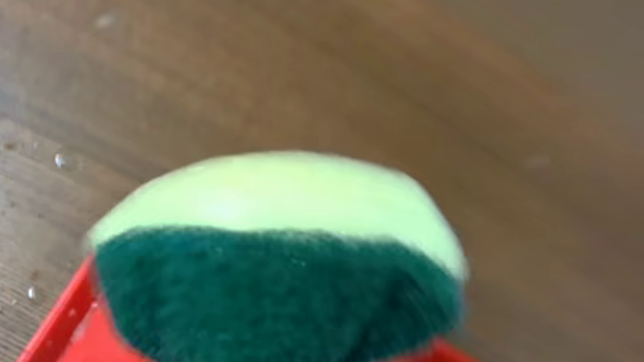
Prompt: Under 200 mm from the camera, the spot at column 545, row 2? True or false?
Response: false

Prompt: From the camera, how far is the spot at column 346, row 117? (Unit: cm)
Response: approximately 31 cm

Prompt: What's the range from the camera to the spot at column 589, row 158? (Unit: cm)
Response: approximately 38 cm

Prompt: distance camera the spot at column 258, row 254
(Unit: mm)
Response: approximately 68 mm

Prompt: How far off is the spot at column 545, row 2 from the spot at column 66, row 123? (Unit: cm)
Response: approximately 37 cm

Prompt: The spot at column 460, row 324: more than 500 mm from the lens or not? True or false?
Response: false

